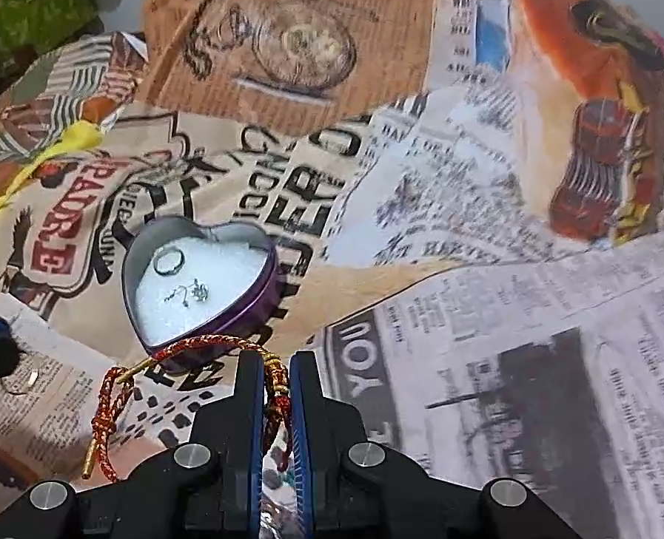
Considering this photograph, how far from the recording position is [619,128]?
397 mm

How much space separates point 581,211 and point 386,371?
225 mm

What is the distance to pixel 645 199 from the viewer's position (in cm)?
33.2

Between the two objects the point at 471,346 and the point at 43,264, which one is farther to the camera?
the point at 43,264

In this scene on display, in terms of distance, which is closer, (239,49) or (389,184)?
(389,184)

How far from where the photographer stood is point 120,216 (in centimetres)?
33.5

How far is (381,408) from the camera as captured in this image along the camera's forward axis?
0.660 ft

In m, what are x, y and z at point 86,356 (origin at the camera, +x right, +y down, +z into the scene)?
(-0.161, 0.059, 0.268)

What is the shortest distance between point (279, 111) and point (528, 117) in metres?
0.268

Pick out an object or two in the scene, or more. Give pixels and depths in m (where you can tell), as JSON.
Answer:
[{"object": "ring", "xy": [169, 262]}, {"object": "purple heart-shaped tin", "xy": [257, 308], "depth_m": 0.266}, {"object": "small earring", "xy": [199, 292], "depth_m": 0.263}]

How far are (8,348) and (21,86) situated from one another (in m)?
1.110

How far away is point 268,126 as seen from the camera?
1.571ft

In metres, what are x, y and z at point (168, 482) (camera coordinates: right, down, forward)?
(-0.027, 0.037, 0.068)

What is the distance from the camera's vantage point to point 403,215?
0.303 meters

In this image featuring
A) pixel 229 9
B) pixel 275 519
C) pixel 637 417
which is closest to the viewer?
pixel 275 519

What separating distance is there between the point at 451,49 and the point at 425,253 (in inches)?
15.95

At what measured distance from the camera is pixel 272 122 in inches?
18.97

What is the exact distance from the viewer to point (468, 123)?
14.42 inches
